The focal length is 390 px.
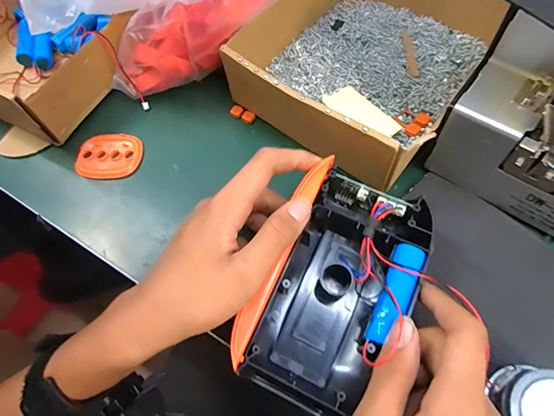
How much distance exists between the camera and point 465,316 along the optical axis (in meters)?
0.223

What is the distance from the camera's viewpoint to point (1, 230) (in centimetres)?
62.3

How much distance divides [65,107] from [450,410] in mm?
379

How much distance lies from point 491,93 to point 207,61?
0.246 m

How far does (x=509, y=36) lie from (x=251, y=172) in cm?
21.8

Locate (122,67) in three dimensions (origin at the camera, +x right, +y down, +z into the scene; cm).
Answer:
(-15.5, -14.0, 37.2)

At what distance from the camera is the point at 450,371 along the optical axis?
0.206 m

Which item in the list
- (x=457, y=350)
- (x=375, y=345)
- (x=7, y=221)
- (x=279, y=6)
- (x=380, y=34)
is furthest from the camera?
(x=7, y=221)

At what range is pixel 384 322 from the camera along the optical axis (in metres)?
0.242

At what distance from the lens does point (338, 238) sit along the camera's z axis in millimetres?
298

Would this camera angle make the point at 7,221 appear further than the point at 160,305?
Yes

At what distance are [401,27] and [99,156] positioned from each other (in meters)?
0.333

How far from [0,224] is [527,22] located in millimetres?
731

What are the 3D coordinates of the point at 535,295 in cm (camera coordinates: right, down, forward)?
(18.2, 6.1, 29.2)

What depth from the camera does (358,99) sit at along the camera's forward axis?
0.356 m

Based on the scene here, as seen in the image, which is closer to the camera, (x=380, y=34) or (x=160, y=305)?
(x=160, y=305)

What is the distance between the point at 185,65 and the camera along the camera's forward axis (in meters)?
0.371

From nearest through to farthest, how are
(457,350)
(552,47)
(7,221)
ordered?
(457,350) → (552,47) → (7,221)

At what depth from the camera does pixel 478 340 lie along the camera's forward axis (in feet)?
0.701

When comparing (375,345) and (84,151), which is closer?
(375,345)

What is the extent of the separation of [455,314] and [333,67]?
25.4cm

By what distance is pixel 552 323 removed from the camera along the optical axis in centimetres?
28.3

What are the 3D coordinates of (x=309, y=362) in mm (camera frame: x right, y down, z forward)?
(21, 102, 266)
